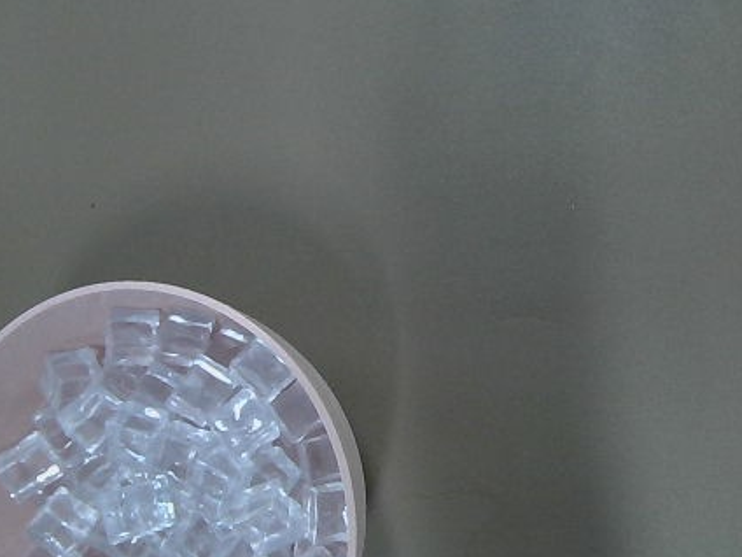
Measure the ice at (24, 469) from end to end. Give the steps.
Real size ≈ 2.7 cm
Edge pixels: (2, 484), (52, 452)
Apparent size = √((52 - 2)² + (484 - 452)²) = 59 px
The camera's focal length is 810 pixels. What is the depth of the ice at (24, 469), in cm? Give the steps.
Depth = focal length · real size / apparent size = 810 · 2.7 / 59 = 37.1 cm
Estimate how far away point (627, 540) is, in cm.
38.2
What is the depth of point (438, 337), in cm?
40.6
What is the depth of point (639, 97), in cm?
39.0
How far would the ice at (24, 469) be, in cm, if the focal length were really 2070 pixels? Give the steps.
Depth = focal length · real size / apparent size = 2070 · 2.7 / 59 = 94.7 cm
